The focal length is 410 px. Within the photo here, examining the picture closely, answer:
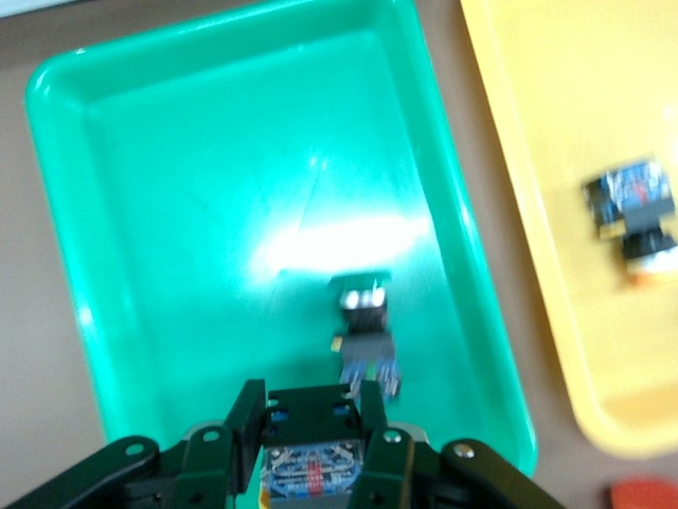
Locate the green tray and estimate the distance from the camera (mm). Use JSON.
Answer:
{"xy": [192, 212], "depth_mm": 278}

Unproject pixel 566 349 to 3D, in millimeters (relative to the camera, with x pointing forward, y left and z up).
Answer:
(248, -137, -57)

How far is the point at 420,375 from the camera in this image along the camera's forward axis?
27.2 centimetres

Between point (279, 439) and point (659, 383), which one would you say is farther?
point (659, 383)

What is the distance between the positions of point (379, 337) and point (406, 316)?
34mm

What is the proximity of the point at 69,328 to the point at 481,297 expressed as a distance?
27.2 centimetres

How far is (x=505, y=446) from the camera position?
0.850 ft

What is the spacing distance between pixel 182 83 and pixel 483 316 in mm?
254

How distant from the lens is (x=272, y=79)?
0.923 feet

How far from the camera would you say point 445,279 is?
0.900 feet

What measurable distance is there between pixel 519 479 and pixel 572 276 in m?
0.216

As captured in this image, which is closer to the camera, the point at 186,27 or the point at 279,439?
the point at 279,439

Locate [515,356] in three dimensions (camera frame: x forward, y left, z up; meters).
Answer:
(0.271, -0.115, -0.067)

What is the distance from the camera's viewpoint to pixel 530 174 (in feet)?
0.825

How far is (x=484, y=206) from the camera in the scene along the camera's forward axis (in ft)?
0.905

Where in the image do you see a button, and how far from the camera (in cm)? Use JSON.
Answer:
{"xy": [313, 425], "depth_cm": 14.1}

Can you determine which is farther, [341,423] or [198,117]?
[198,117]

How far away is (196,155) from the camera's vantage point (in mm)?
279

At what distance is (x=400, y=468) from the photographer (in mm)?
101
